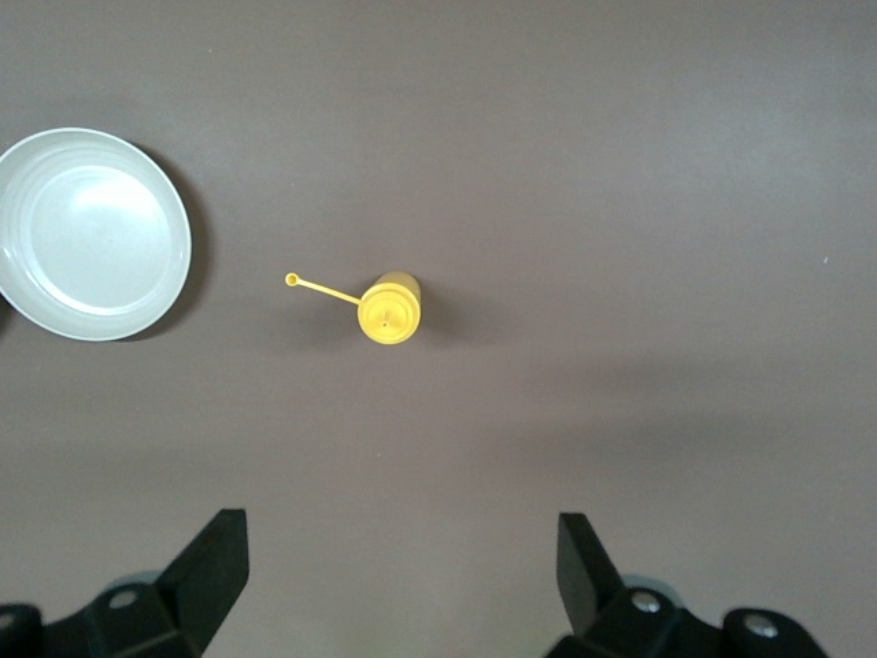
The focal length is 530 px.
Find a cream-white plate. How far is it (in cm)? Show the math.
Position in the image: (96, 236)
Endpoints: (95, 130), (95, 340)
Apparent size = 340 - 130 = 210 px
Real size ≈ 19.8 cm
Distance = focal length · real size / apparent size = 530 · 19.8 / 210 = 50.0 cm
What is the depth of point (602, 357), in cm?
55.5
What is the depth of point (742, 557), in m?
0.602
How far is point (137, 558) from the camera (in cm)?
58.1
